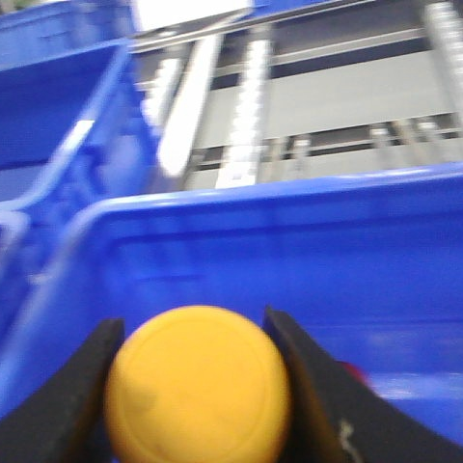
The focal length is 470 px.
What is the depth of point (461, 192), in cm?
29.7
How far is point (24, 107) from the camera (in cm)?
71.3
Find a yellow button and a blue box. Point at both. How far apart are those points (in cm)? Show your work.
Yellow button: at (199, 386), depth ~ 9.5 cm
Blue box: at (44, 139), depth ~ 74.8 cm
Gap across the image ~ 27.3 cm
Depth gap = 74.8 - 9.5 = 65.3 cm
Total distance = sqrt(gap across the image**2 + depth gap**2) = sqrt(27.3**2 + 65.3**2) = 70.8 cm
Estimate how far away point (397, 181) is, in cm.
30.1
